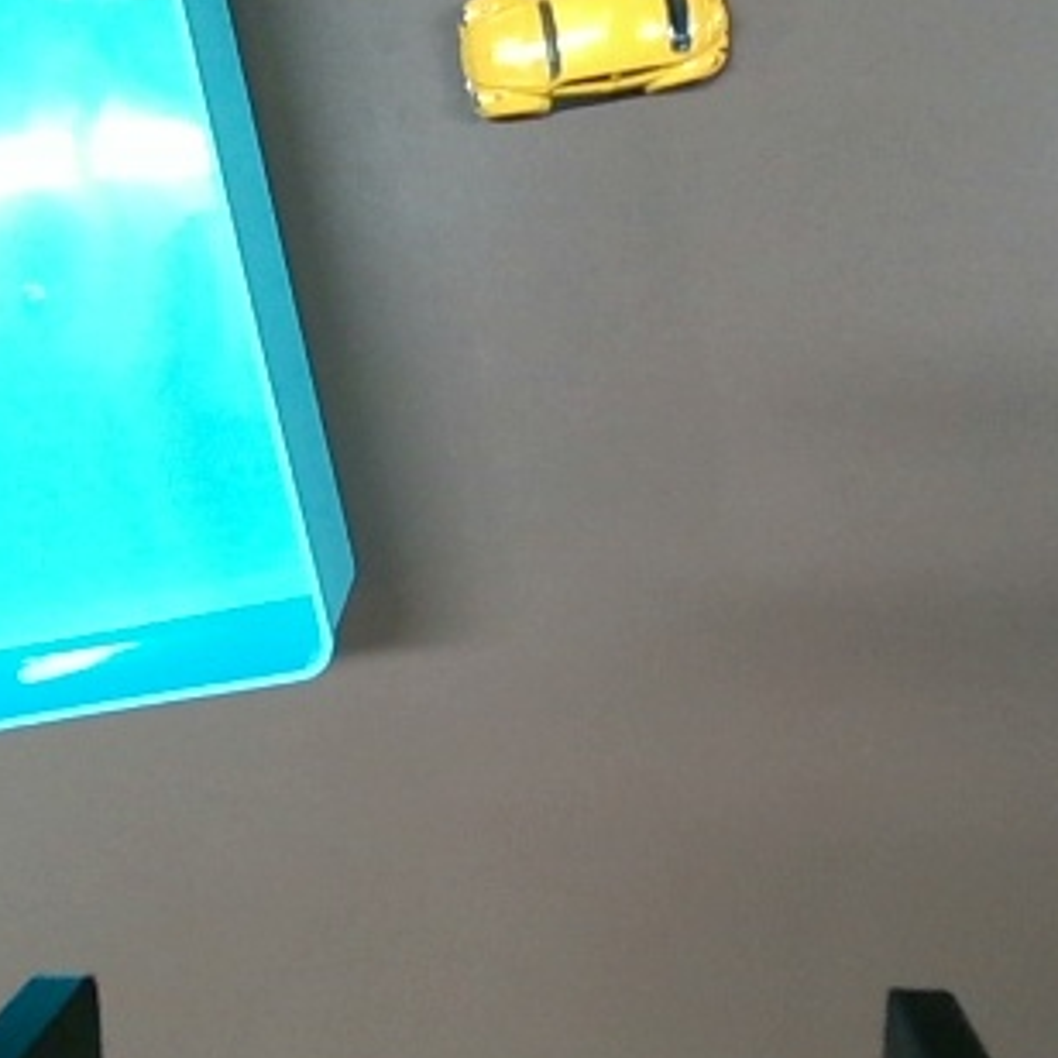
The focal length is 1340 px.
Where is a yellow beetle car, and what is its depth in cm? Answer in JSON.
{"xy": [647, 29], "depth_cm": 51.2}
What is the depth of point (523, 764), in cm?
61.3
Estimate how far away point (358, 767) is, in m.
0.62
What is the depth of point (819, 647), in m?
0.60
